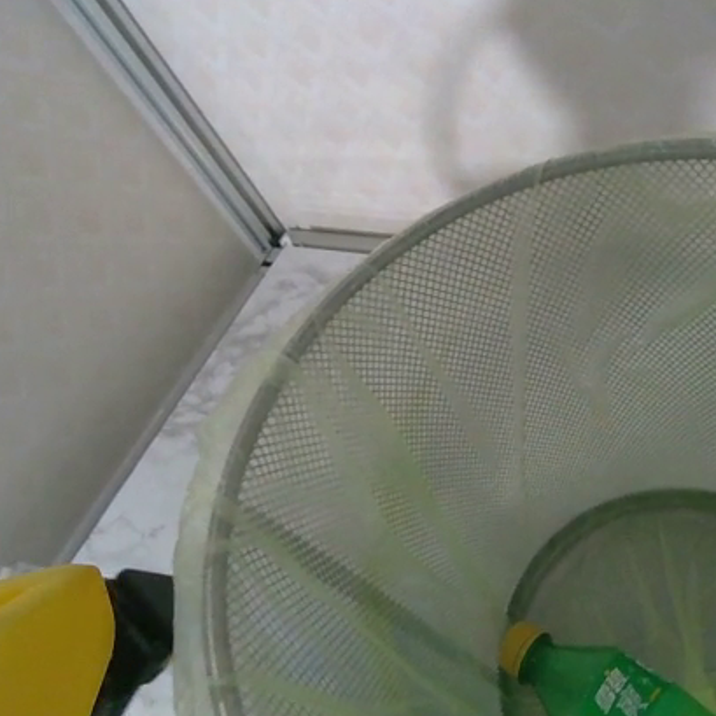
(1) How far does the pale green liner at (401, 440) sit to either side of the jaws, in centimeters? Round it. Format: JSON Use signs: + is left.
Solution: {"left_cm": 2}
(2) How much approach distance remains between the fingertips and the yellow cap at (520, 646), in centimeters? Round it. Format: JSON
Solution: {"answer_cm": 22}
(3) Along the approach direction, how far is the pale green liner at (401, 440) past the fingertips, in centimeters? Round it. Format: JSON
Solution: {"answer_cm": 20}
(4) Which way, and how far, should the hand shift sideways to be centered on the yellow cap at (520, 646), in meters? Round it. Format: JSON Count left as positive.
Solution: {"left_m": -0.05}
